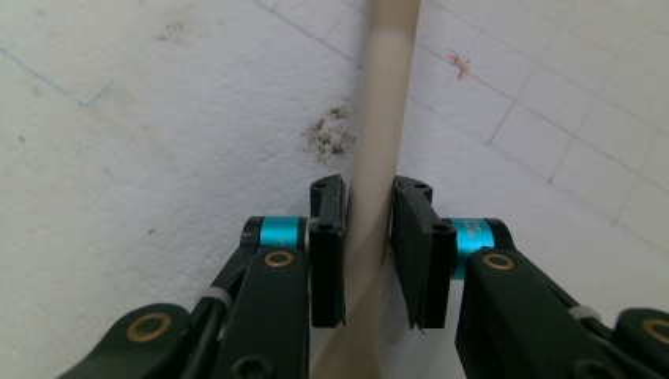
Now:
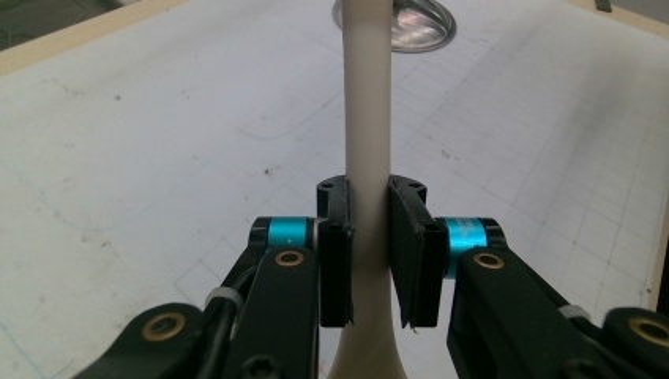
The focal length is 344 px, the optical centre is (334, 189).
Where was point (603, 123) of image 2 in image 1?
out of view
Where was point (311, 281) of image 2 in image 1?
on the gripper
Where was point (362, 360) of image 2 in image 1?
moved
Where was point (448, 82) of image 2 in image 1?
out of view
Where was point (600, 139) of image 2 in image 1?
out of view
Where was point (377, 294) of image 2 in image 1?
moved
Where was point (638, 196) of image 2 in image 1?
out of view
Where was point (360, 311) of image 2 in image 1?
moved
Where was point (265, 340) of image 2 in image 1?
on the gripper
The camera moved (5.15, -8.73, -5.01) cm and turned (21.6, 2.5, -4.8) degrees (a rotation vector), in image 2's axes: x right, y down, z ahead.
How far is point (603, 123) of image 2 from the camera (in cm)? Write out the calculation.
Same point in image 1: out of view, so can't triangulate
Depth ≈ 32.7 cm
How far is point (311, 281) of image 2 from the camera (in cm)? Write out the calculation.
Same point in image 1: it moves with the camera, so can't triangulate
Depth ≈ 6.3 cm
